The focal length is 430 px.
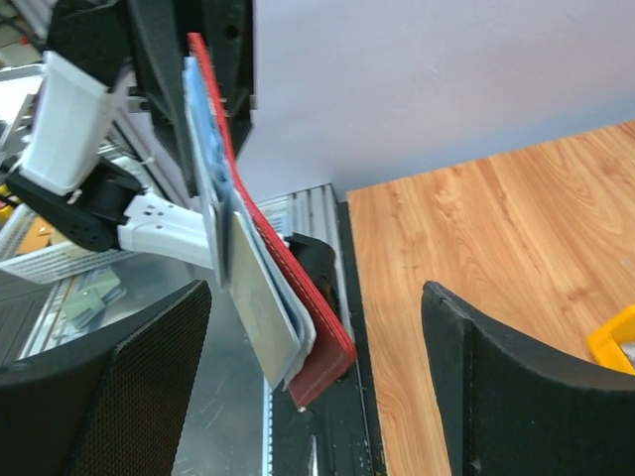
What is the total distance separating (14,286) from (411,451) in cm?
256.4

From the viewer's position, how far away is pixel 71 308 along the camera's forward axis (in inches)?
30.21

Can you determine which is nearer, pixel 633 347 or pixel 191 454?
pixel 633 347

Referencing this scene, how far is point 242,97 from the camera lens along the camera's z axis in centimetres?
25.4

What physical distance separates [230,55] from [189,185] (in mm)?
72

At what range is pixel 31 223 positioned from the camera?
915 mm

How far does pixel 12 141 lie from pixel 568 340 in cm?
69.4

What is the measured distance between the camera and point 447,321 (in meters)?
0.115

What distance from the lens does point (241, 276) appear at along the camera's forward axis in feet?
0.544

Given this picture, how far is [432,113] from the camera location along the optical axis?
0.744 meters

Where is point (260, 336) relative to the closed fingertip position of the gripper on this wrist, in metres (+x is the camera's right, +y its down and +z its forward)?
(-0.022, 0.020, 0.021)

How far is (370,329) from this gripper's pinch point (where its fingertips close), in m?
0.466

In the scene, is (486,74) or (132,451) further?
(486,74)

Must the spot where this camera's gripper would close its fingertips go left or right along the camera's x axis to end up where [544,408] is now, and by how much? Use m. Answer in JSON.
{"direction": "right", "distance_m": 0.035}

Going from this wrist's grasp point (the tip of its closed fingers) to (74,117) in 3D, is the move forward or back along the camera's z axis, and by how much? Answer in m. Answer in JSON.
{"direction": "forward", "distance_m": 0.233}

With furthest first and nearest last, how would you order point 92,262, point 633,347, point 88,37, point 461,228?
point 92,262 → point 461,228 → point 633,347 → point 88,37

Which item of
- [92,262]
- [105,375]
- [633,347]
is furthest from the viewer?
[92,262]

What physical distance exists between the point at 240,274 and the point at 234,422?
1.504 ft

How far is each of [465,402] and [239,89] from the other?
0.215m

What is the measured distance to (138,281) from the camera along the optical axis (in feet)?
2.653

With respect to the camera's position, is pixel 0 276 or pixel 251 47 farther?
pixel 0 276

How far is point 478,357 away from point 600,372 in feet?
0.081

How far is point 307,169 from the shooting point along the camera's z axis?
81.4 cm

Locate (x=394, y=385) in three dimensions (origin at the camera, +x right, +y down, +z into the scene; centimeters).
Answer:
(9.7, 18.4, 53.0)

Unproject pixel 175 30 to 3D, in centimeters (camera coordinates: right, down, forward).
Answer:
(-7.1, -10.4, 21.4)

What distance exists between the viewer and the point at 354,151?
79.0cm

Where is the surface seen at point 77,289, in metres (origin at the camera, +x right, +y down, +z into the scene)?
(-0.461, 0.099, 0.836)
